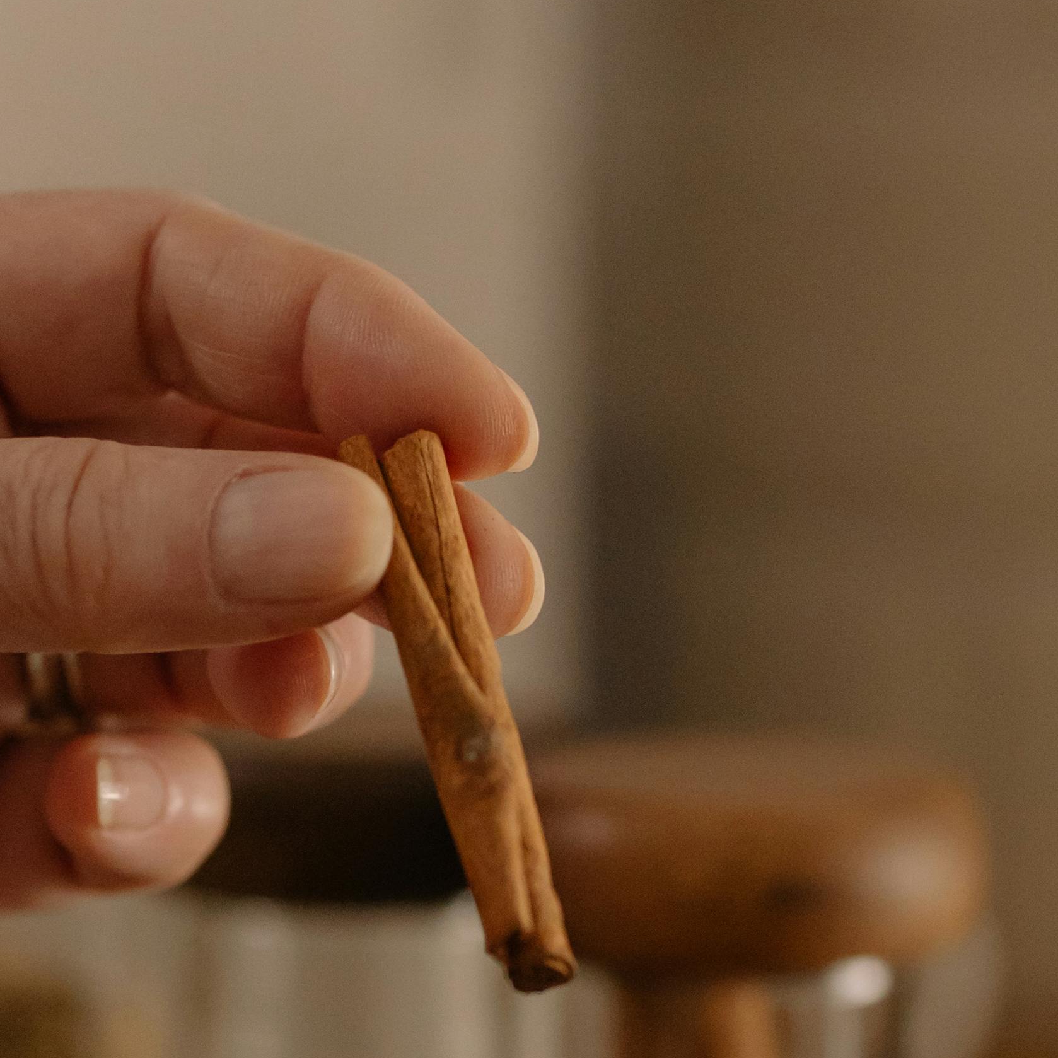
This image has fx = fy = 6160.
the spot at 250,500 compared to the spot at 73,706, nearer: The spot at 250,500
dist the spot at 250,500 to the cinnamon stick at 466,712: 1.2 inches
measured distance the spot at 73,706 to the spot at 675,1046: 3.4 inches
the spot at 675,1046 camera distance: 28.4 inches
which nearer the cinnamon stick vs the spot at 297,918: The cinnamon stick
